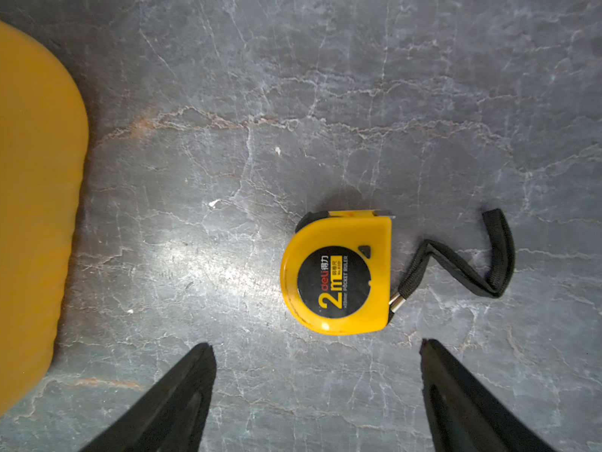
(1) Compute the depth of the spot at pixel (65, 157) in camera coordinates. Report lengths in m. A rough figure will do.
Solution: ~0.14 metres.
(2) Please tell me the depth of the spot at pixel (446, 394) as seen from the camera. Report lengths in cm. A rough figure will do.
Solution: ~7 centimetres.
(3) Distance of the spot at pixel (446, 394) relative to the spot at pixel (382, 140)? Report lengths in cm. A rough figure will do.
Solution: ~10 centimetres.
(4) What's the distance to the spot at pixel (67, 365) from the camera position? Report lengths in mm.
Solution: ~198 millimetres.
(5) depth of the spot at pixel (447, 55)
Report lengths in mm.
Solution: ~116 millimetres.
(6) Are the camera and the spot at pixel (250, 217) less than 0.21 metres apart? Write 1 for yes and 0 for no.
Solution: 1
